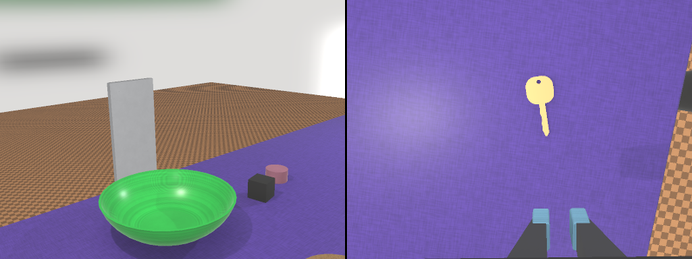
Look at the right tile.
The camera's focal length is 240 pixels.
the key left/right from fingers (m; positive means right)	-0.011
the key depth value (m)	0.229
